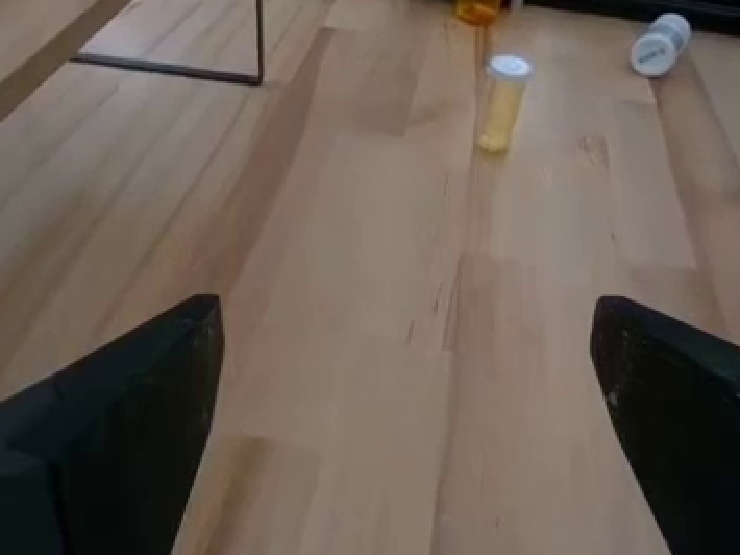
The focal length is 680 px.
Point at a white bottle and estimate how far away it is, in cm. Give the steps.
Pixel: (655, 51)
Edges: (637, 72), (684, 19)
Size in pixels = sqrt((684 - 637)^2 + (72 - 19)^2) = 71 px
Real size ≈ 6.2 cm
Distance from the camera = focal length * real size / size in pixels = 680 * 6.2 / 71 = 59.4 cm
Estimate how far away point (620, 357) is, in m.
0.099
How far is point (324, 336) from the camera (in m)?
0.326
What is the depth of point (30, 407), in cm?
6.8
